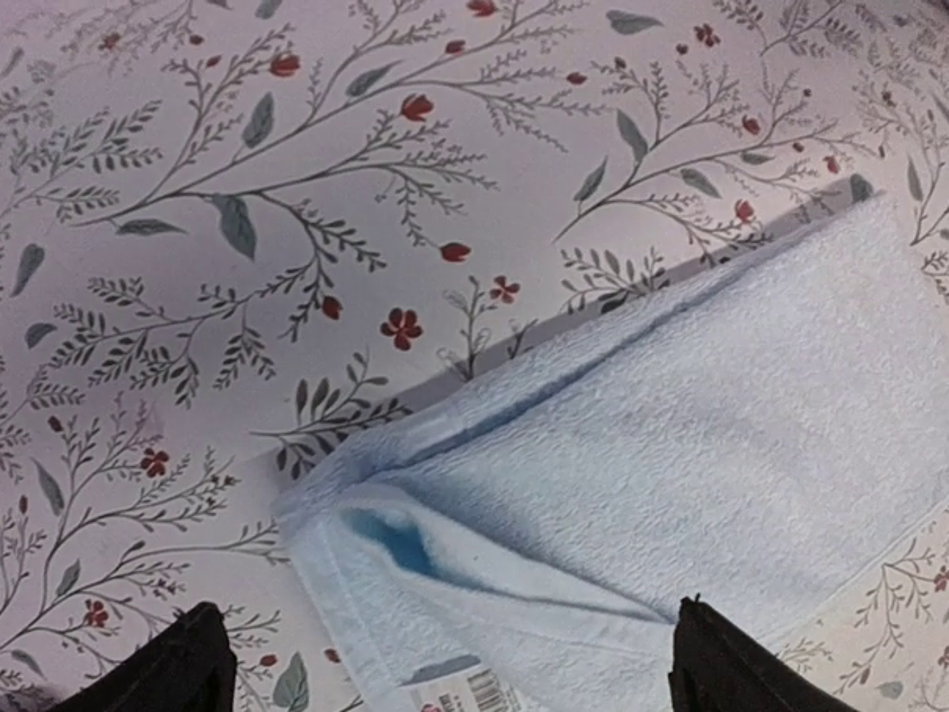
(1) In the picture, would the light blue fleece towel located at (739, 435) be moved right or left to get to the label located at (471, 701)?
a. right
b. left
Solution: b
(2) To reach the label located at (471, 701) in this image, which way should the light blue fleece towel located at (739, 435) go vertically?
a. up
b. down
Solution: b
(3) In the direction the gripper is pointing, would moving 5 centimeters take the fingertips beyond the light blue fleece towel located at (739, 435)?
a. No
b. Yes
Solution: a
